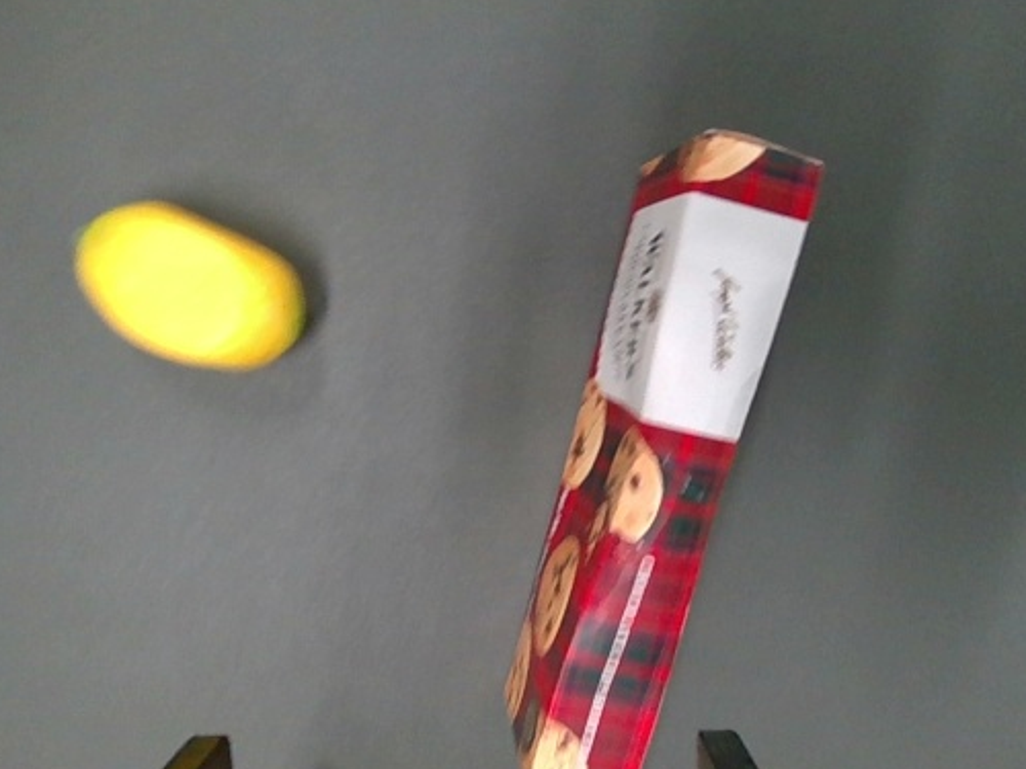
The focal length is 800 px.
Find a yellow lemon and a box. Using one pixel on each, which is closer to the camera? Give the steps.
Yellow lemon: pixel (189, 290), depth ≈ 27.8 cm
Box: pixel (723, 204), depth ≈ 24.2 cm
Compare the depths: 24.2 < 27.8
Closer: box
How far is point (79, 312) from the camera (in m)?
0.322
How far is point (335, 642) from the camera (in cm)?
35.7
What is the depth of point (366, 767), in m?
0.370
